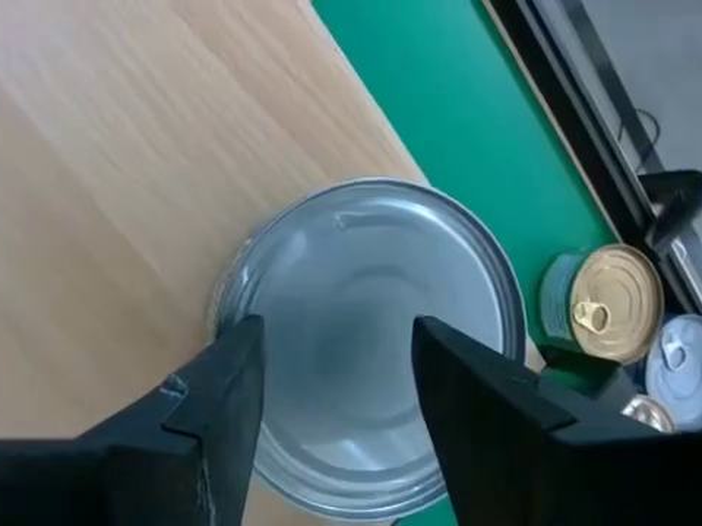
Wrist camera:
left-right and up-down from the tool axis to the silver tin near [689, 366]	Right by 0.290 m, down by 0.149 m.
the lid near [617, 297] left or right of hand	Right.
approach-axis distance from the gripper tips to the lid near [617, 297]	0.221 m.
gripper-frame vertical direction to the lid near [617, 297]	Down.
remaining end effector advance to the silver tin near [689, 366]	0.222 m.
